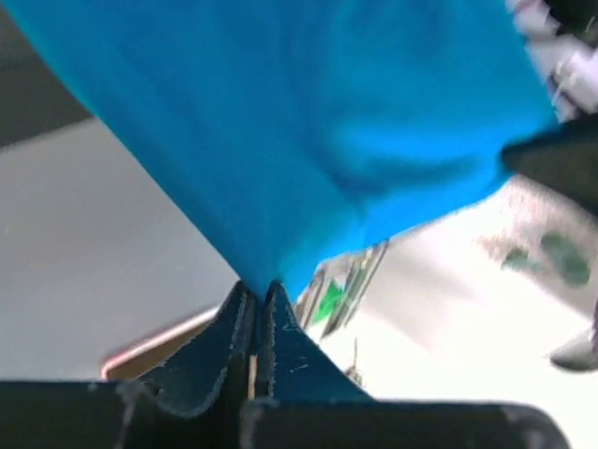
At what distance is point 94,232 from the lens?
0.393m

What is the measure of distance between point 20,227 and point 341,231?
0.260 metres

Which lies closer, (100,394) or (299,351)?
(100,394)

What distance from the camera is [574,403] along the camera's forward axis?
866 mm

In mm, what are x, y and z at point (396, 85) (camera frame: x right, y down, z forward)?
(38, -54, 206)

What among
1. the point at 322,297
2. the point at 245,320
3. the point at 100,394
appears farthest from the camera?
the point at 322,297

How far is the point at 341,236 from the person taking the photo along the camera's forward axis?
178mm

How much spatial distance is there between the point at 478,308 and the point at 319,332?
0.277m

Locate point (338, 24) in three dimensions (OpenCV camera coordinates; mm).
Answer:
(16, -80, 211)

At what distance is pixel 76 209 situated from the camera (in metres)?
0.362

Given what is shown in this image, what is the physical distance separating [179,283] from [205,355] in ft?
1.490

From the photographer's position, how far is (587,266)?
2.710 ft

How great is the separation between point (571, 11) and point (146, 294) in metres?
0.420

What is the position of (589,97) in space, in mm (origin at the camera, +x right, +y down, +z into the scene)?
(352, -154, 646)

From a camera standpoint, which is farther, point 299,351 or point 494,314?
point 494,314

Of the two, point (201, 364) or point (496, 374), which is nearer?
point (201, 364)

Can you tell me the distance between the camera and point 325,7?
8.38 inches

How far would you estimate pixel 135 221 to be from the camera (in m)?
0.413

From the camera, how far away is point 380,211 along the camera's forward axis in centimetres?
19.3

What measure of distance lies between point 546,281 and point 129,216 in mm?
702

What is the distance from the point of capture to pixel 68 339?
0.480m

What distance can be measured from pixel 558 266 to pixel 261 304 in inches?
32.79

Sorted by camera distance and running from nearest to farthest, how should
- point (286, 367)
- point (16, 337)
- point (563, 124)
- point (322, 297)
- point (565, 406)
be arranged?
point (286, 367), point (563, 124), point (16, 337), point (322, 297), point (565, 406)
